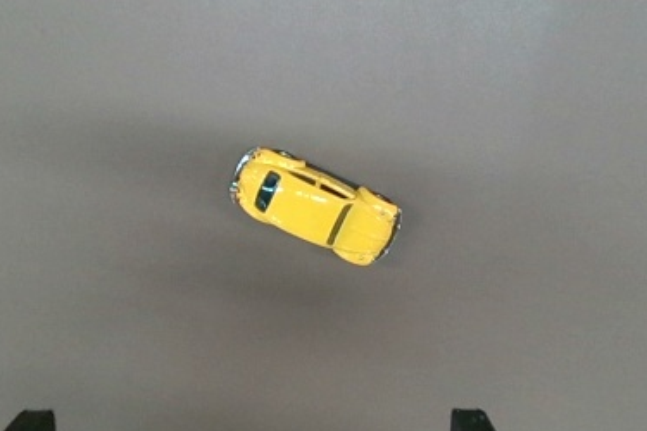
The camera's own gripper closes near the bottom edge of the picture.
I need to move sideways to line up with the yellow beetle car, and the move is 1 mm right.
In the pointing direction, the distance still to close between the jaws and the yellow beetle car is 245 mm.
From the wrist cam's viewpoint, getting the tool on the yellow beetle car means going up.
